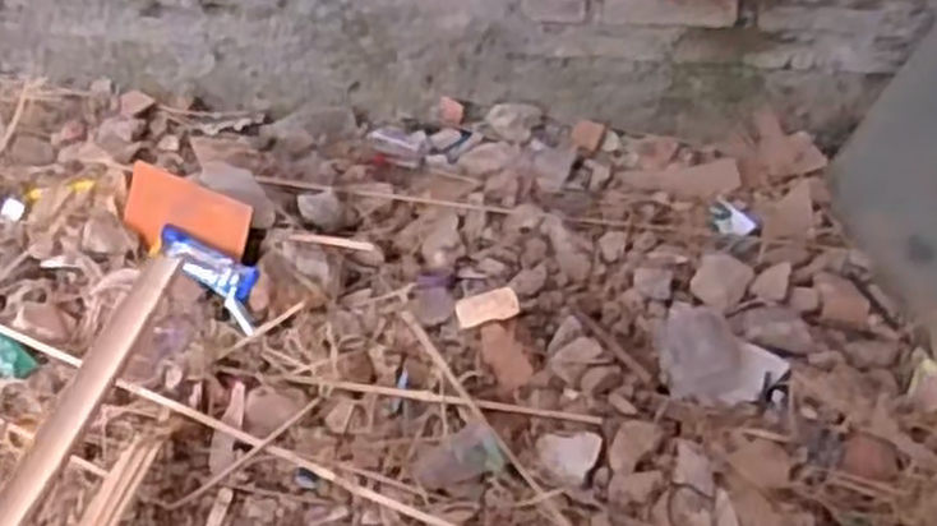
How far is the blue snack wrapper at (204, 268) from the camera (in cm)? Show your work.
Endpoints: (161, 240), (254, 286)
Actual size ≈ 13.1 cm
Size in pixels = sqrt((254 - 161)^2 + (286 - 240)^2) = 104 px
Focal length ≈ 980 px
Depth = focal length * actual size / size in pixels = 980 * 13.1 / 104 = 123.4 cm
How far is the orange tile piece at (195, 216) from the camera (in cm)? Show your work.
Endpoints: (125, 201), (249, 231)
Actual size ≈ 16.6 cm
Size in pixels = sqrt((249 - 125)^2 + (231 - 201)^2) = 128 px
Depth = focal length * actual size / size in pixels = 980 * 16.6 / 128 = 127.1 cm
